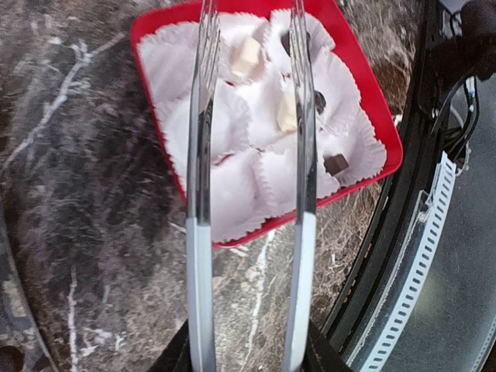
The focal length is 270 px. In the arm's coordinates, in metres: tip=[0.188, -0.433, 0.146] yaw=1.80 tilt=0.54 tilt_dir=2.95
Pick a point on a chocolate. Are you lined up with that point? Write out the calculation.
Chocolate: at (335, 164)
Where the gripper would land: (247, 327)
Gap right in the picture: about 0.107 m
Gap up in the picture: about 0.082 m
Picture right, in the arm's axes = (cos(yaw), sin(yaw)) = (cos(1.80), sin(1.80)) = (-0.227, 0.974)
Picture up, in the arm's axes = (-sin(yaw), cos(yaw)) = (-0.974, -0.227)
Move = gap right * picture right + gap up * picture up = 0.107 * (-0.227, 0.974) + 0.082 * (-0.974, -0.227) = (-0.104, 0.086) m
Goal = tip + move = (0.188, -0.433) + (-0.104, 0.086) = (0.084, -0.347) m
Distance to move = sqrt((-0.104)^2 + 0.086^2) = 0.135 m
Lined up (within 0.02 m)? 0.135 >= 0.02, so no
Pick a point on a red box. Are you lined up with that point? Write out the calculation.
Red box: at (326, 12)
Where the gripper would land: (247, 327)
Gap right in the picture: about 0.104 m
Gap up in the picture: about 0.228 m
Picture right, in the arm's axes = (cos(yaw), sin(yaw)) = (cos(1.80), sin(1.80)) = (-0.227, 0.974)
Picture up, in the arm's axes = (-sin(yaw), cos(yaw)) = (-0.974, -0.227)
Move = gap right * picture right + gap up * picture up = 0.104 * (-0.227, 0.974) + 0.228 * (-0.974, -0.227) = (-0.246, 0.050) m
Goal = tip + move = (0.188, -0.433) + (-0.246, 0.050) = (-0.058, -0.383) m
Distance to move = sqrt((-0.246)^2 + 0.050^2) = 0.251 m
Lined up (within 0.02 m)? 0.251 >= 0.02, so no
